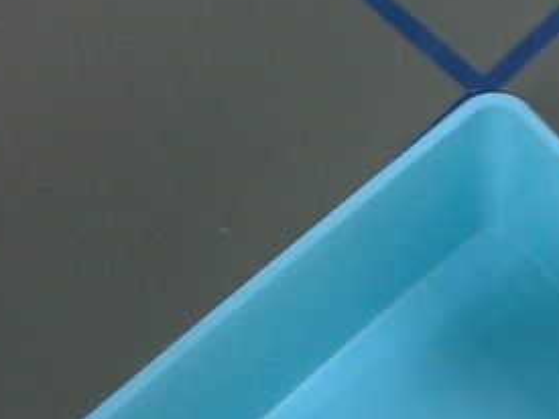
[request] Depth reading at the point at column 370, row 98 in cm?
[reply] 43.3cm
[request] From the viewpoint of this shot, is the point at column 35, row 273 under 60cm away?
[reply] Yes
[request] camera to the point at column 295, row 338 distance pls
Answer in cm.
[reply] 34.7cm
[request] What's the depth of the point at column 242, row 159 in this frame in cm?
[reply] 43.6cm
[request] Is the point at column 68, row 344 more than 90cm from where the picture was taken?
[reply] No
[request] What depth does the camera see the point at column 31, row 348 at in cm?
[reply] 43.1cm
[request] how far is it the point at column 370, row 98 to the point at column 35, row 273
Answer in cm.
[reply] 16.9cm
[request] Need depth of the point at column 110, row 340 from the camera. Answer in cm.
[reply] 42.3cm
